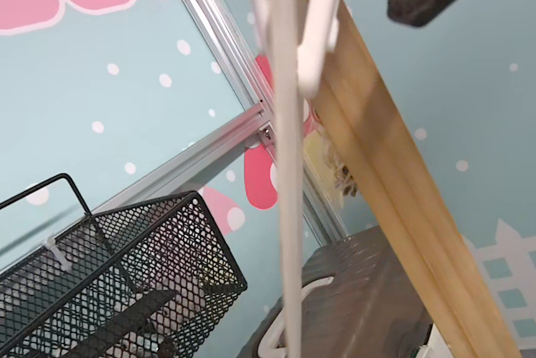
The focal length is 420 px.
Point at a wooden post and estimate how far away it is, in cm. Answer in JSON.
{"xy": [356, 108], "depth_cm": 15.7}
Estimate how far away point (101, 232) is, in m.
0.378
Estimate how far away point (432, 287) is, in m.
0.182
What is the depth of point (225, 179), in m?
0.566
